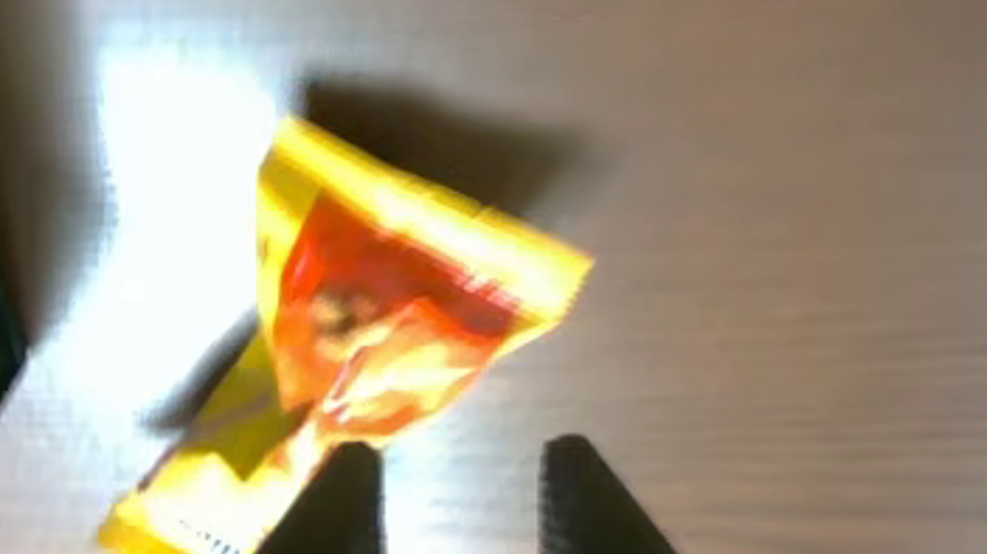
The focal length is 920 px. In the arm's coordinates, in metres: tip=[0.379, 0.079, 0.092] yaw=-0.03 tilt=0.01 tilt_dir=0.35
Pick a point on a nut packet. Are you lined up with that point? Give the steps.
Nut packet: at (417, 285)
Going straight down, the gripper lands at: (446, 131)
Gap right in the picture: about -0.005 m
Gap up in the picture: about -0.021 m
Picture right, in the arm's axes = (cos(yaw), sin(yaw)) = (cos(-0.03), sin(-0.03)) = (1.000, -0.030)
Picture up, in the arm's axes = (-sin(yaw), cos(yaw)) = (0.030, 1.000)
Move = gap right * picture right + gap up * picture up = -0.005 * (1.000, -0.030) + (-0.021) * (0.030, 1.000) = (-0.006, -0.021) m
Target = tip + move = (0.379, 0.079) + (-0.006, -0.021) = (0.373, 0.058) m
Length of the move = sqrt((-0.006)^2 + (-0.021)^2) = 0.022 m
Lined up (within 0.02 m)? 0.022 >= 0.02, so no
